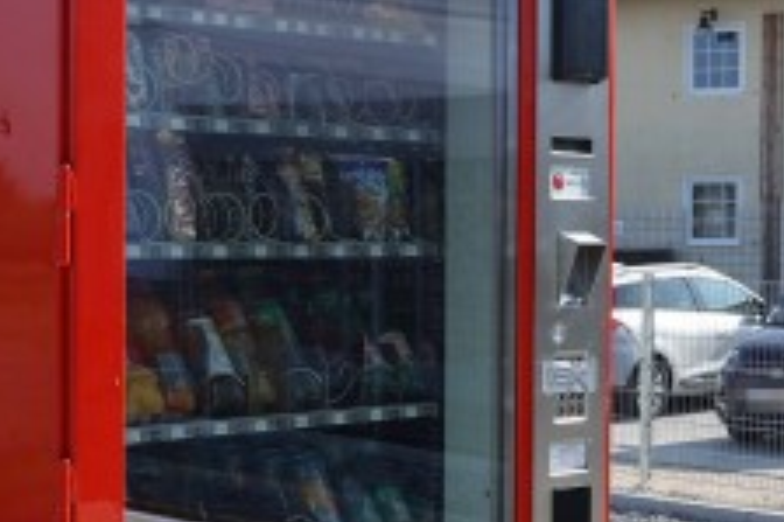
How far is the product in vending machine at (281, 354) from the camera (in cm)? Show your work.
Opposite edges: (269, 298), (299, 411)
Physical size ≈ 22.1 cm
Size in pixels = √((299 - 269)² + (411 - 298)²) = 117 px
Focal length ≈ 1930 px
Depth = focal length · physical size / size in pixels = 1930 · 22.1 / 117 = 364.6 cm
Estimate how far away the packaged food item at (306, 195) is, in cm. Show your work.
Opposite edges: (294, 145), (311, 244)
Physical size ≈ 18.9 cm
Size in pixels = √((311 - 294)² + (244 - 145)²) = 100 px
Depth = focal length · physical size / size in pixels = 1930 · 18.9 / 100 = 364.8 cm
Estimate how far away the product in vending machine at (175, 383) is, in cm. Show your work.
Opposite edges: (169, 338), (187, 418)
Physical size ≈ 14.4 cm
Size in pixels = √((187 - 169)² + (418 - 338)²) = 82 px
Depth = focal length · physical size / size in pixels = 1930 · 14.4 / 82 = 338.9 cm
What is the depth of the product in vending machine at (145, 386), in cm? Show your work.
Opposite edges: (139, 356), (140, 425)
Physical size ≈ 11.7 cm
Size in pixels = √((140 - 139)² + (425 - 356)²) = 69 px
Depth = focal length · physical size / size in pixels = 1930 · 11.7 / 69 = 327.3 cm
